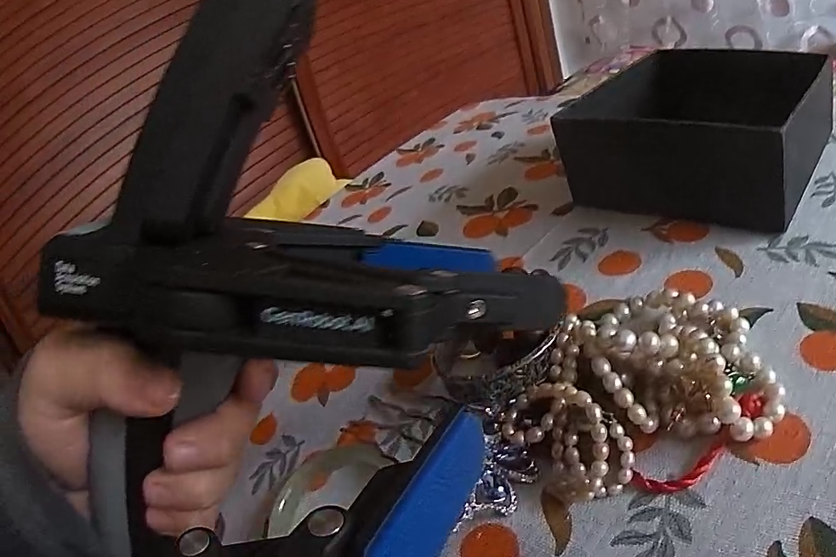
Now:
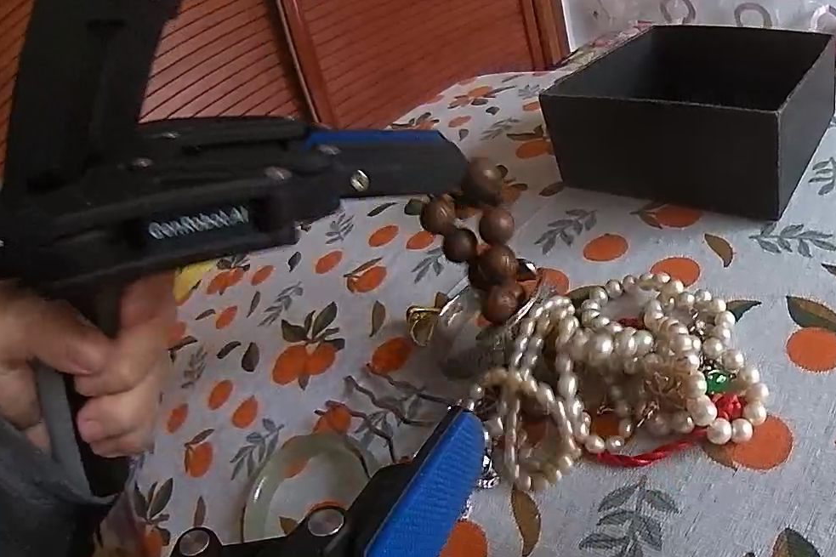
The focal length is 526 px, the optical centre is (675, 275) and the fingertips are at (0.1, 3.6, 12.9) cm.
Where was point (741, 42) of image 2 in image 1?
[741, 65]
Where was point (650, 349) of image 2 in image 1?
[673, 354]
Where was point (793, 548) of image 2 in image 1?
[817, 536]
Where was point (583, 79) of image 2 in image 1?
[590, 103]
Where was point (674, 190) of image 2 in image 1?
[683, 207]
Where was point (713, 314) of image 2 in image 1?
[728, 321]
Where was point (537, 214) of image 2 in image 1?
[549, 233]
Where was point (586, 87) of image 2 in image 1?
[594, 110]
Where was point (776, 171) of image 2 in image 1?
[781, 185]
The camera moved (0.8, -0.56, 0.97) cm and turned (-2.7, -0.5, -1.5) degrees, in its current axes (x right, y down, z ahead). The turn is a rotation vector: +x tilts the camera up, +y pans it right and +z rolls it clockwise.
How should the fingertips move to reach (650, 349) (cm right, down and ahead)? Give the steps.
Same point in image 1: (673, 354)
Lens distortion: small
With the camera's turn undone = (673, 354) rotated by (2.7, 0.5, 1.5) degrees = (676, 329)
Disparity in x = 676 - 650 = 26 px
Pixels from centre = 676 - 675 = 1 px
Depth = (focal length * move right - pixels from centre * move ahead) / disparity = (526 * 0.8 - 1 * 0.97) / 26 = (420.8 - 0.97) / 26 = 419.83 / 26 = 16.1 cm
Right of the camera = (x - centre x) * depth / focal length = (650 - 675) * 16.1 / 526 = -0.8 cm
Down from the camera = (y - centre y) * depth / focal length = (349 - 275) * 16.1 / 526 = 2.3 cm
Offset = (right, down, depth) - fingertips = (-0.8, 2.3, 16.1) - (0.1, 3.6, 12.9) = (-0.9, -1.3, 3.2) cm
Between the fingers? no
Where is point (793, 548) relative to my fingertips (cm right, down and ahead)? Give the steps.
Same point in image 1: (817, 536)
Lens distortion: noticeable, but triangulation still works here
With the camera's turn undone = (817, 536) rotated by (2.7, 0.5, 1.5) degrees = (812, 510)
Disparity in y = 510 - 548 = -38 px
Pixels from centre = 510 - 275 = 235 px
Depth = (focal length * move down - pixels from centre * move ahead) / disparity = (526 * (-0.56) - 235 * 0.97) / (-38) = (-294.56 - 227.95) / (-38) = -522.51 / (-38) = 13.8 cm
Right of the camera ≈ 3.5 cm
Down from the camera ≈ 8.1 cm
Offset = (right, down, depth) - fingertips = (3.5, 8.1, 13.8) - (0.1, 3.6, 12.9) = (3.4, 4.5, 0.9) cm
Between the fingers? no
